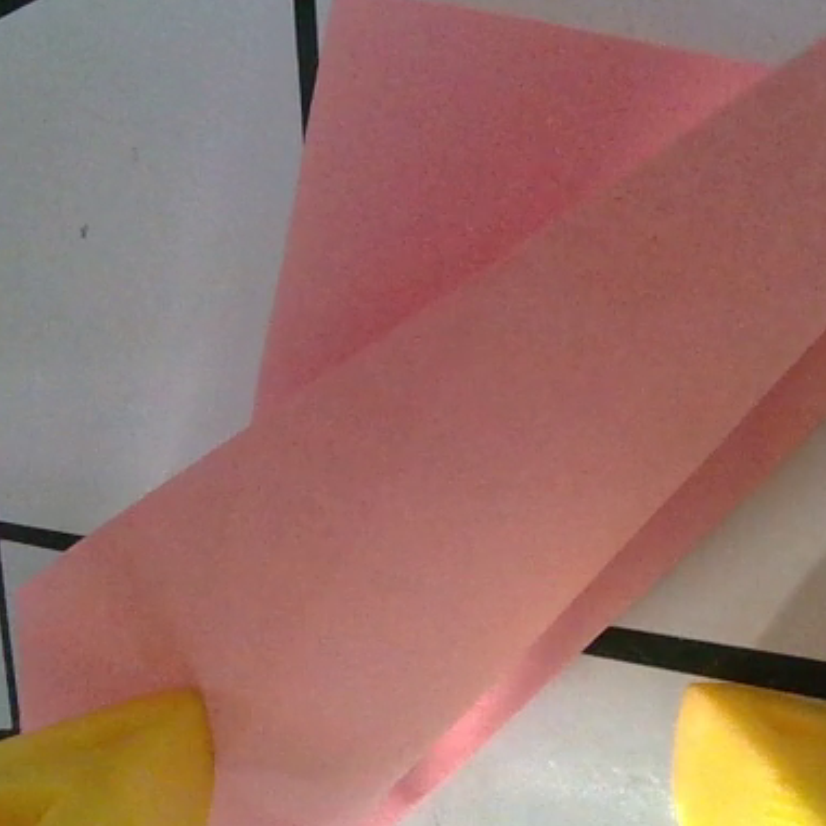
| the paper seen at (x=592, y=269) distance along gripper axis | 0.014 m |
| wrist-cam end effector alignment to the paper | Right 0.015 m and up 0.047 m |
